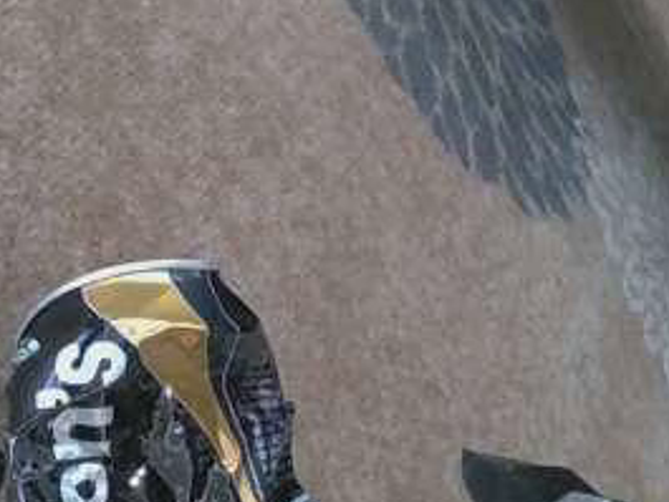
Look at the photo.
**Question:** dist point (425, 94) to point (258, 273) (mm)?
**Answer:** about 220 mm

**Question:** need distance point (349, 56) to point (455, 243)
[mm]
**Answer:** about 102 mm

**Question:** which one is more distant point (258, 273) or point (329, 145)
**Answer:** point (329, 145)

**Question:** Looking from the camera, how much further away is point (425, 94) than point (319, 64) (mm)?
**Answer:** about 90 mm

**Question:** Judging by depth only, is point (349, 56) nearer to the viewer than point (622, 127)? True or false?
**Answer:** true

**Question:** Camera-to-point (455, 243) range (mm)?
**Answer:** about 484 mm

**Question:** I need the actual distance from point (329, 145) to point (622, 127), not the on-screen one. [mm]
**Answer:** about 502 mm

